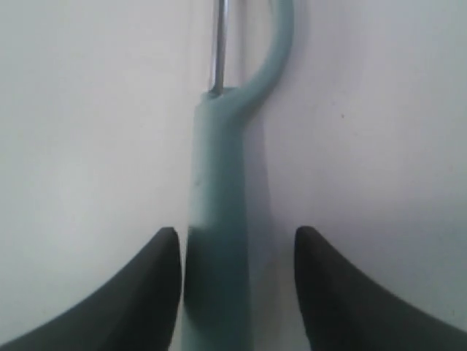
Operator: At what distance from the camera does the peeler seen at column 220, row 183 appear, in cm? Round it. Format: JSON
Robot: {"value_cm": 12}
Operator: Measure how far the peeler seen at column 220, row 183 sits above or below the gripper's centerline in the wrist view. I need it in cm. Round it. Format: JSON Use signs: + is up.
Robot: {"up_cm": 2}
